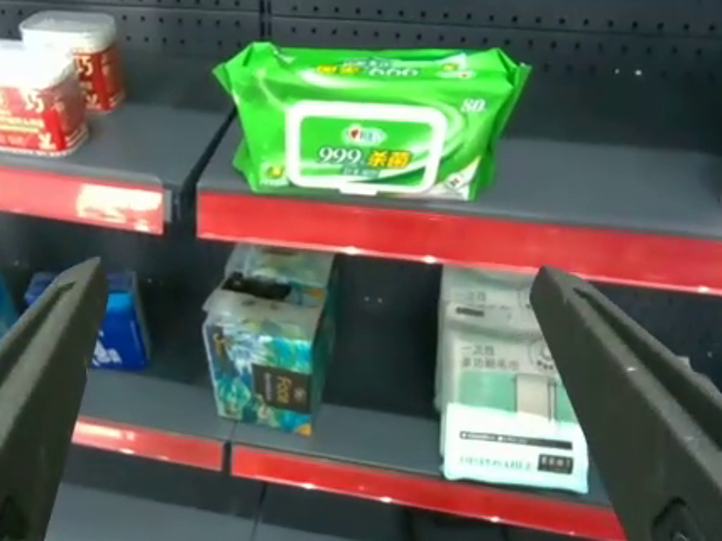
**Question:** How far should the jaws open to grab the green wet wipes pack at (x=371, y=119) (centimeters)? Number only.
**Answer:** 10.8

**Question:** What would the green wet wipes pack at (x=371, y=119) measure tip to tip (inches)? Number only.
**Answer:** 7.7

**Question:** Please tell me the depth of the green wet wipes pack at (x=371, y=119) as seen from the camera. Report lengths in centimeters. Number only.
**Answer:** 40.1

